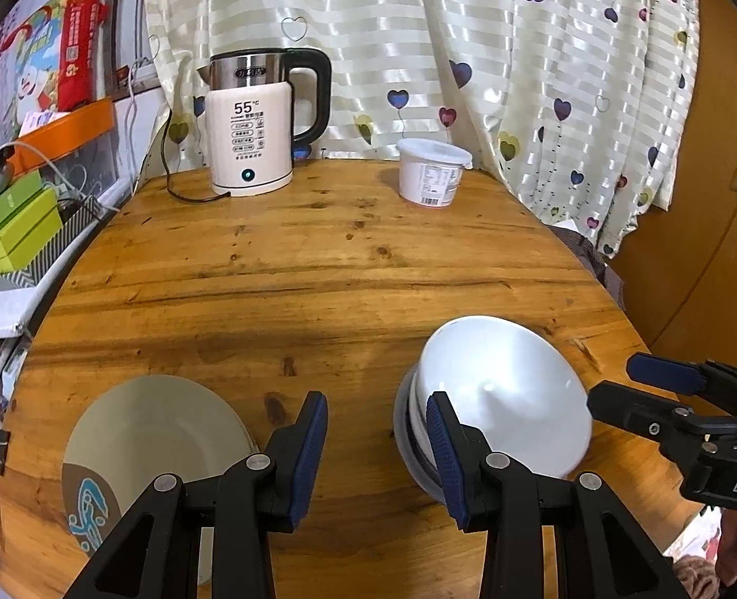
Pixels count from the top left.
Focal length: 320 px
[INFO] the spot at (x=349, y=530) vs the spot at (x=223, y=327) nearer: spot at (x=349, y=530)
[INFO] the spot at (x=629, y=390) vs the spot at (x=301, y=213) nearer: spot at (x=629, y=390)
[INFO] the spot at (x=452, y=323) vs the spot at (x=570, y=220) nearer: spot at (x=452, y=323)
